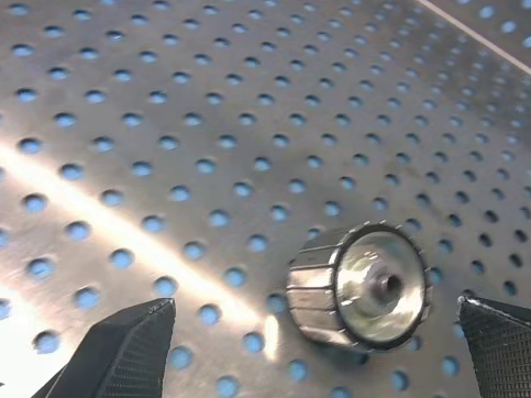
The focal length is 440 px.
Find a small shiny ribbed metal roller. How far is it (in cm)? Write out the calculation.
Location: (358, 290)
Endpoints: (288, 300), (426, 277)
Span in pixels = sqrt((426 - 288)**2 + (300 - 277)**2) = 140 px
Actual span ~ 4.7 cm
Distance = focal length * actual span / span in pixels = 440 * 4.7 / 140 = 14.8 cm
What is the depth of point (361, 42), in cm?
24.4
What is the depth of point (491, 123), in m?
0.246
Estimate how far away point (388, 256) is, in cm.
14.4
